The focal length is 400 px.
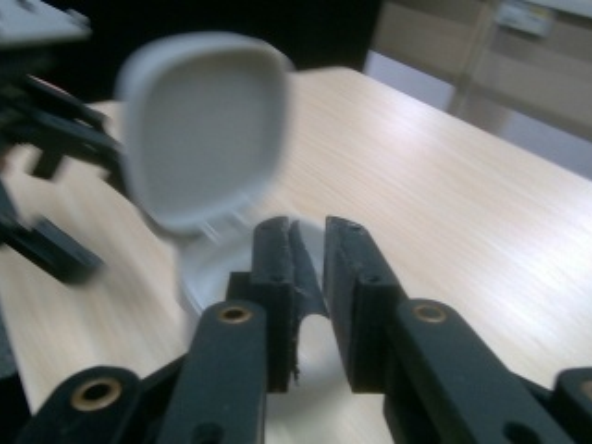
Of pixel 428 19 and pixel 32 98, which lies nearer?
pixel 32 98

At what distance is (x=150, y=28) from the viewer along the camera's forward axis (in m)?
0.852

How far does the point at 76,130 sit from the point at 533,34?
1626 millimetres

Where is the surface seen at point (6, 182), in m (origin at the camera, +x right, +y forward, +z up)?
(-0.265, 0.348, 0.036)

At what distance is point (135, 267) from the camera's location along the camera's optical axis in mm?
295

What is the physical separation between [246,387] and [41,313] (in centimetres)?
25.9

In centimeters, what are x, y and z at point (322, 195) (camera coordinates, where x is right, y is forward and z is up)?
(2.6, 40.3, 2.7)

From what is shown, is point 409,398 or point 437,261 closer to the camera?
point 409,398

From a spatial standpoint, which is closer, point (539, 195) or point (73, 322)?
point (73, 322)

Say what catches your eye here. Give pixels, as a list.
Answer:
- raised lid (202, 130)

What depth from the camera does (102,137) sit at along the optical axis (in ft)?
0.831

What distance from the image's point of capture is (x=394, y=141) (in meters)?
0.522

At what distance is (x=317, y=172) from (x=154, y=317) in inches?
9.37

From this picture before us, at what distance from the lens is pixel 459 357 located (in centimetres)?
6.0

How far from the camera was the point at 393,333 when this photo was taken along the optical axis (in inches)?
2.82

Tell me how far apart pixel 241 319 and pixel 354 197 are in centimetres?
35.1

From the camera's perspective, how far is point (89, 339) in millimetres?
243

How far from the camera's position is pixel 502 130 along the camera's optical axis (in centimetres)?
161.3
